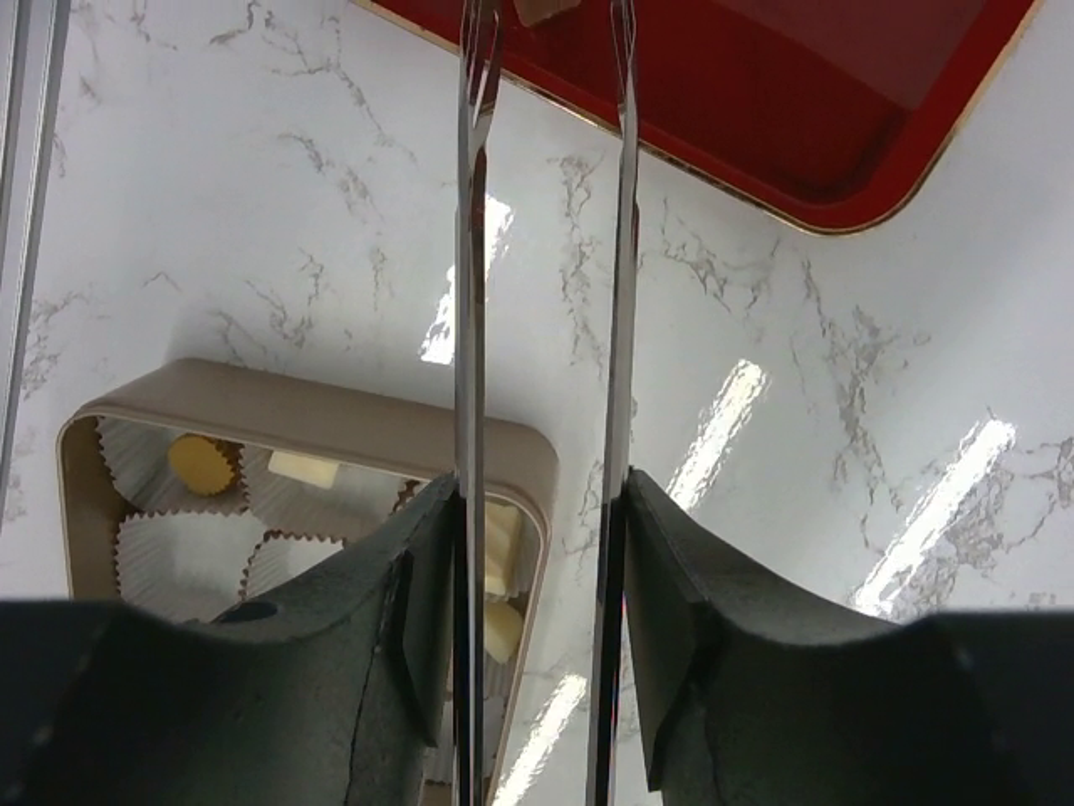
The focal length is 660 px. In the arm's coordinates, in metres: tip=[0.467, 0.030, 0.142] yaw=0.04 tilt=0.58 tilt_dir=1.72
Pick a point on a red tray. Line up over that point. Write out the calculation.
Red tray: pixel (787, 101)
Where the gripper would land: (564, 357)
Error right in the picture: about 0.079 m
Error up in the picture: about 0.096 m
Picture right, in the arm's axes = (cos(yaw), sin(yaw)) = (cos(0.04), sin(0.04)) = (0.999, 0.040)
Picture up, in the arm's axes = (-sin(yaw), cos(yaw)) = (-0.040, 0.999)
Move = error right * picture right + error up * picture up = 0.079 * (0.999, 0.040) + 0.096 * (-0.040, 0.999) = (0.075, 0.099) m
Target = tip + move = (0.467, 0.030) + (0.075, 0.099) = (0.542, 0.129) m
Distance to move = sqrt(0.075^2 + 0.099^2) = 0.124 m
Lined up before moving (within 0.02 m)? 0.124 >= 0.02, so no
